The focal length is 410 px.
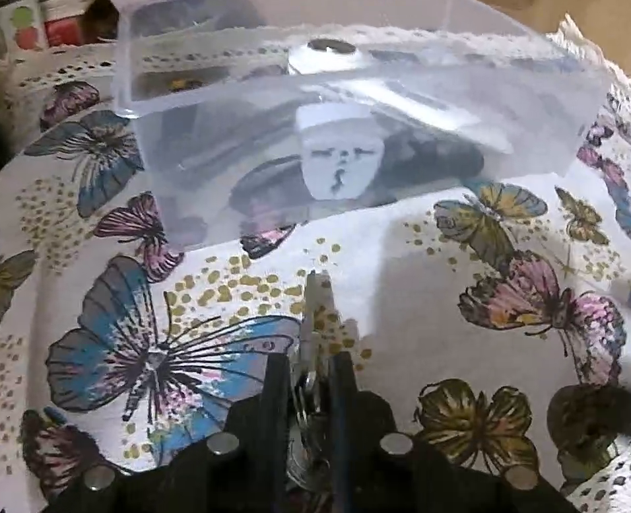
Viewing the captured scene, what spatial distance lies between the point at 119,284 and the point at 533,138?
22.0 centimetres

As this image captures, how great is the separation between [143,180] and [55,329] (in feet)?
0.292

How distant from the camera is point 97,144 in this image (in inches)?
8.10

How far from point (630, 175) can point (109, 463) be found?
1.226ft

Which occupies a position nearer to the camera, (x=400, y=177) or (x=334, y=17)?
(x=400, y=177)

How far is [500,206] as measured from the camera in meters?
0.201

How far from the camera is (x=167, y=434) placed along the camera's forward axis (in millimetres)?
117

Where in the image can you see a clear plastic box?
(350, 100)

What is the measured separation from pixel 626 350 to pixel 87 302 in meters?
0.241

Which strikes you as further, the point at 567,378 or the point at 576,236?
the point at 576,236

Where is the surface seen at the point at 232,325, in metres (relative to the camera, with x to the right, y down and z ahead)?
(-0.031, 0.025, 0.146)

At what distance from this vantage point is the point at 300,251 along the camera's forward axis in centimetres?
17.0

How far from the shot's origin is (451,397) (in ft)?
0.436

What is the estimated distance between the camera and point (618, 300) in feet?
0.544

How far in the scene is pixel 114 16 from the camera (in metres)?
0.237

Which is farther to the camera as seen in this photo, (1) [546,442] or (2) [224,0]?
(2) [224,0]

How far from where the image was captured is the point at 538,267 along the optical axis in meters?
0.177

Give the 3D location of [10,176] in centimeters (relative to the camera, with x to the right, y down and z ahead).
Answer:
(-17.9, -4.8, 18.5)
